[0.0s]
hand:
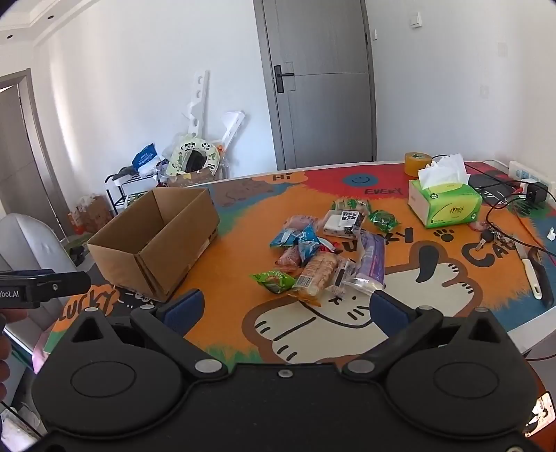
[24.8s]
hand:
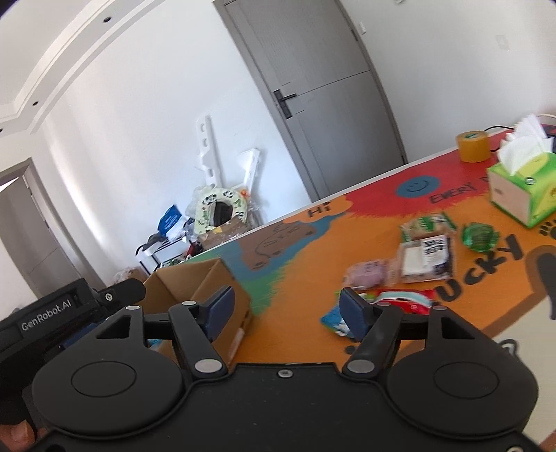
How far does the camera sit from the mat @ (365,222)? I'd say 437 millimetres.
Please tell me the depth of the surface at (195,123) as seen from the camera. Close to 1783 millimetres.
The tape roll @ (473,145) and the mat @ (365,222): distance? ~297 millimetres
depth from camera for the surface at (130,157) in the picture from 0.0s It's about 2042 millimetres away.
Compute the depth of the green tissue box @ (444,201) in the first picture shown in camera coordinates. Estimated at 398 millimetres.
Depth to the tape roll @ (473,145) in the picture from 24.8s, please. The camera is 412 millimetres from the tape roll @ (473,145) in the picture from 24.8s.
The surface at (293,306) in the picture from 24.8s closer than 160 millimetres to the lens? no
